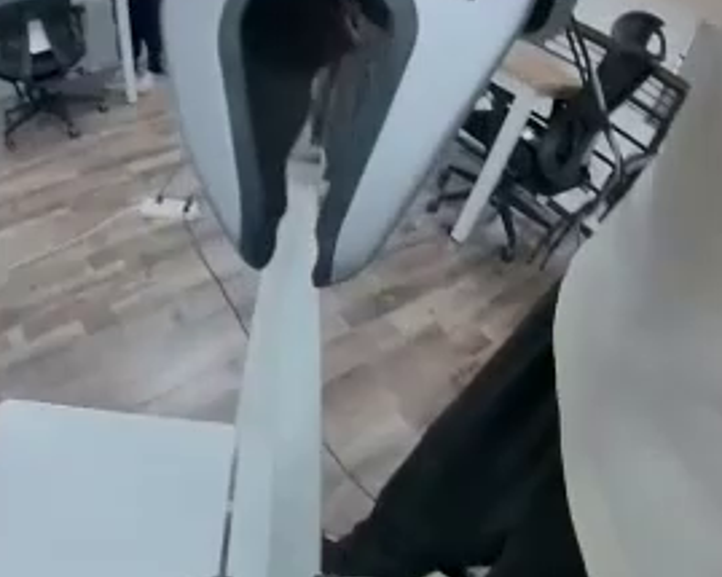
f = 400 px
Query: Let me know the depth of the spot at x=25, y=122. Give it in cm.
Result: It's 197.1 centimetres away.
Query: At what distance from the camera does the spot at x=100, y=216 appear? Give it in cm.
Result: It's about 144.8 centimetres away.
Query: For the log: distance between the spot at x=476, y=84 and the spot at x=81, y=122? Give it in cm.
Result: It comes to 269.9 centimetres.
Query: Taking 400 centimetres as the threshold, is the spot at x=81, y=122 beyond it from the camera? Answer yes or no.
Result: no
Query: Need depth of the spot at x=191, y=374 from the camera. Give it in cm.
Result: Somewhere near 104.2 centimetres.
